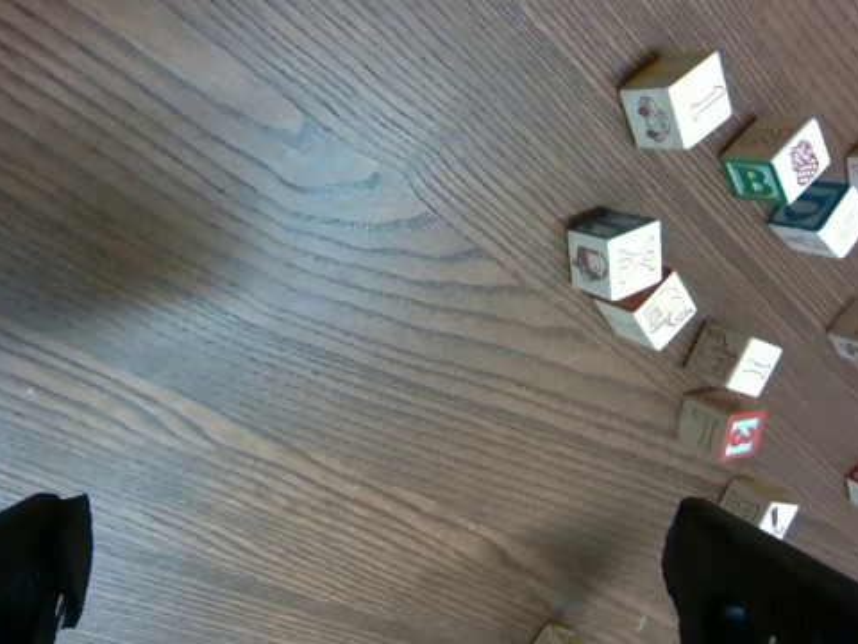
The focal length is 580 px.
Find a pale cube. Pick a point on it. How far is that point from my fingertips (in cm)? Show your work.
Where the fingertips would meet: at (350, 529), depth ≈ 9.5 cm
Pale cube: at (776, 158), depth ≈ 28.2 cm
Forward = object depth - fingertip depth = 28.2 - 9.5 = 18.7 cm
Right of the fingertips ≈ 20.7 cm
Down from the fingertips ≈ -11.5 cm
Straight-line distance = √(forward² + right² + down²) = √(18.7² + 20.7² + (-11.5)²) = 30.2 cm
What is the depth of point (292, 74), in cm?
22.1
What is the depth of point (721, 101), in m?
0.258
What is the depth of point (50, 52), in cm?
19.2
